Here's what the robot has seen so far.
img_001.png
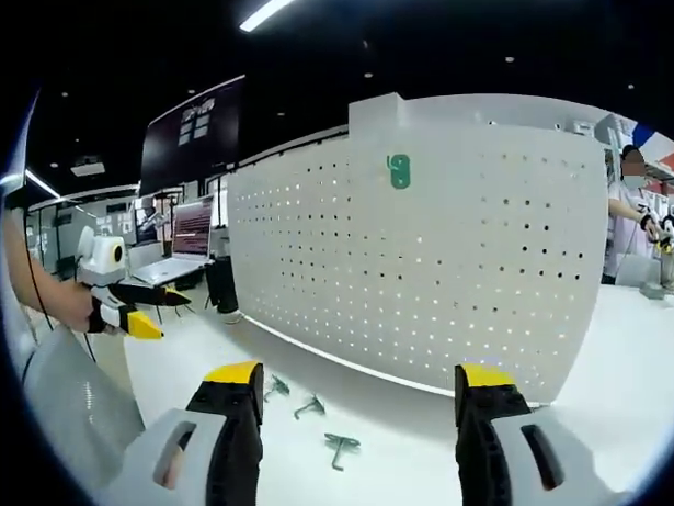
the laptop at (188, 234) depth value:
80.7 centimeters.
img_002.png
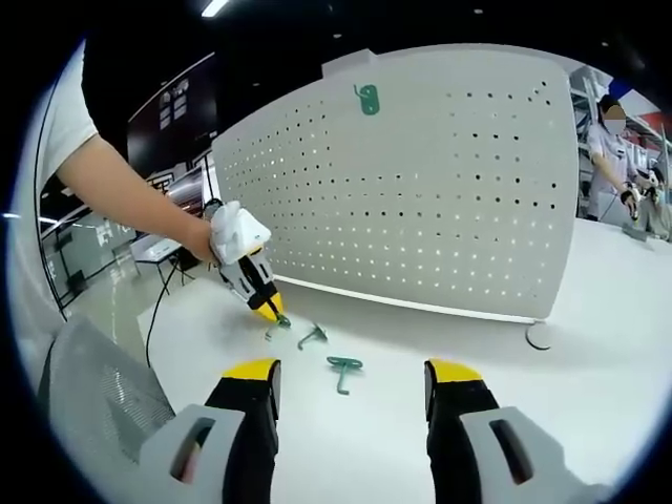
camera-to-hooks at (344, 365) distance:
24.8 centimeters.
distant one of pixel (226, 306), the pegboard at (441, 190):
Pixel (226, 306).
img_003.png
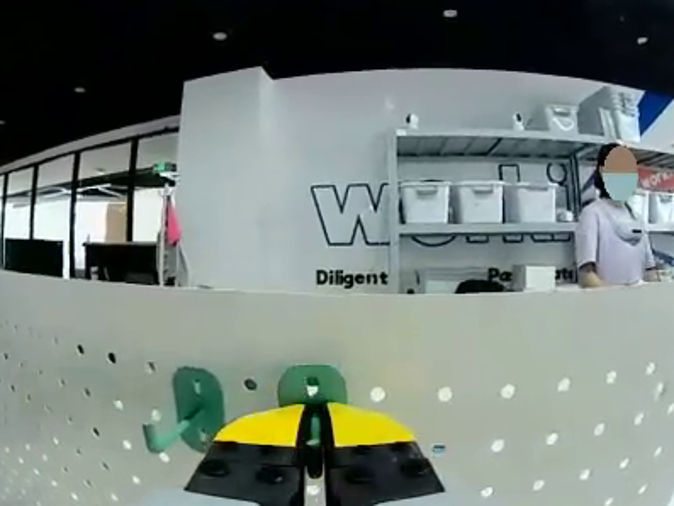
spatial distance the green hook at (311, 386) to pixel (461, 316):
6.0 centimeters.
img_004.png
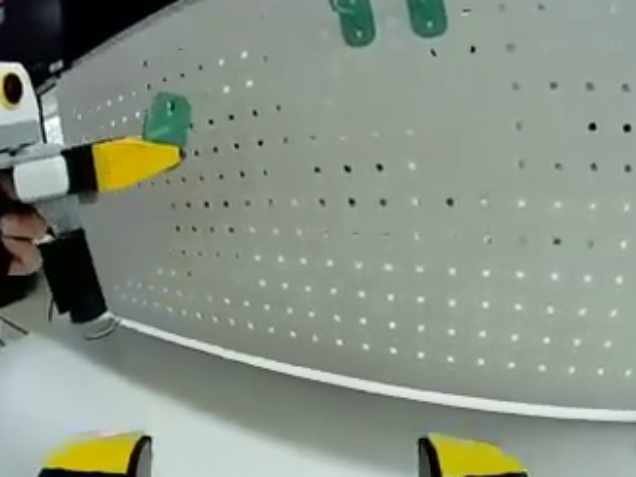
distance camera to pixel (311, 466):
28.5 centimeters.
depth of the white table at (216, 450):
30.8 centimeters.
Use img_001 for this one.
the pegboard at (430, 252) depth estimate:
26.6 centimeters.
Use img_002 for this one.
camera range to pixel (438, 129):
21.9 centimeters.
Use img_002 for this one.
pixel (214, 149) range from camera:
45.0 centimeters.
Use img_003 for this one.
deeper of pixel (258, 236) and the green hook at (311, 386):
Pixel (258, 236).
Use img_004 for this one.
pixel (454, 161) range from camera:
27.0 centimeters.
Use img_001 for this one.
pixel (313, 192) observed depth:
36.0 centimeters.
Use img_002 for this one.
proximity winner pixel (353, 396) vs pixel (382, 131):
Pixel (353, 396).
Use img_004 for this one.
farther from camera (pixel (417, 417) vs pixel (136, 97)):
Pixel (136, 97).
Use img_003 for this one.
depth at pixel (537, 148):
219.0 centimeters.
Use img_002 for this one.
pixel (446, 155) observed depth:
22.9 centimeters.
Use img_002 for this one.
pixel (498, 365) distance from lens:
20.5 centimeters.
